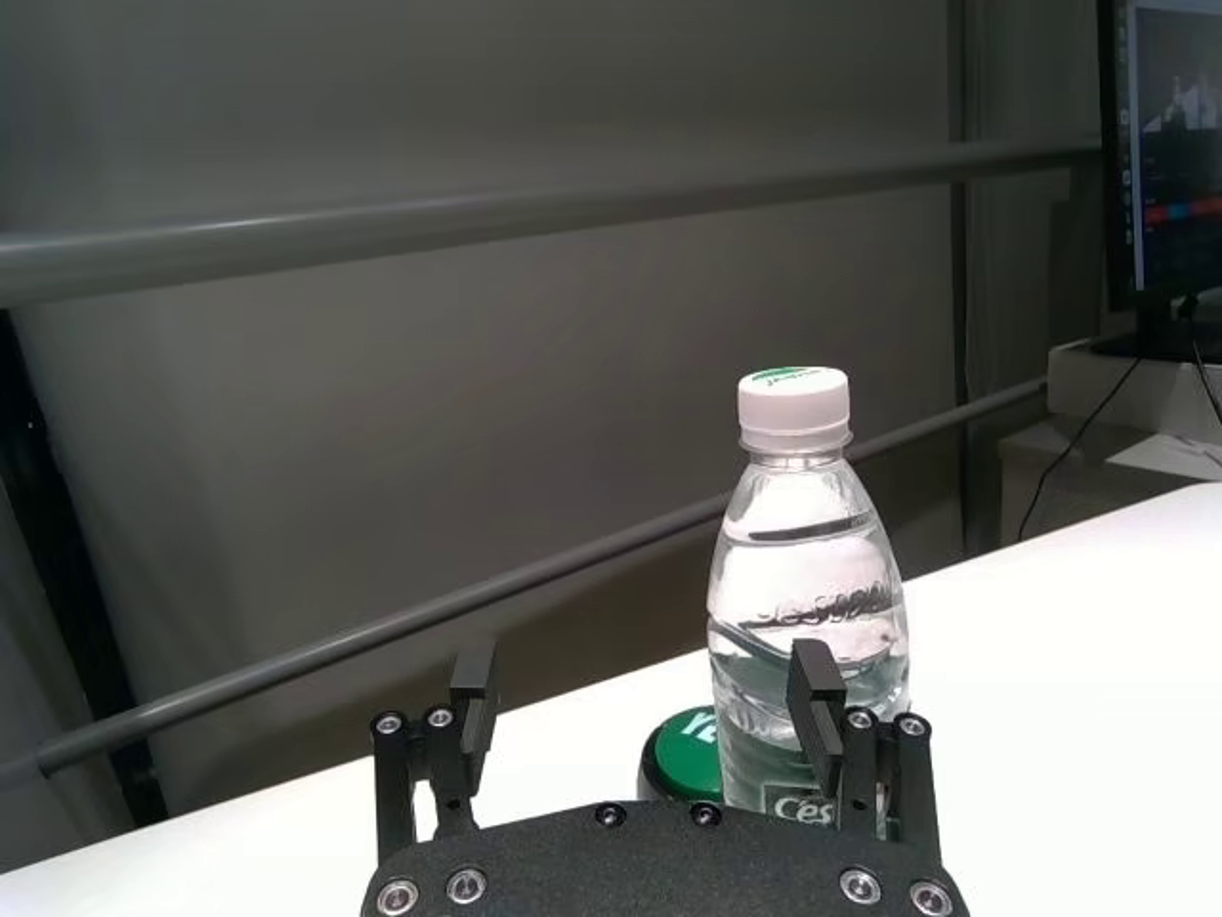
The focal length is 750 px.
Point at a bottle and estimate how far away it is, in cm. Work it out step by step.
Position in the image: (806, 595)
Edge pixels: (707, 597), (901, 575)
Size in the image = sqrt((901 - 707)**2 + (597 - 575)**2) = 195 px
Actual size ~ 5.5 cm
Distance from the camera = focal length * actual size / size in the image = 750 * 5.5 / 195 = 21.2 cm
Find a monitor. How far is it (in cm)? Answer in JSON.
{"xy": [1165, 155], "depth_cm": 86.0}
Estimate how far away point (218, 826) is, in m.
0.380
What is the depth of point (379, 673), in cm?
87.4
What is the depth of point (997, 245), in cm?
132.7
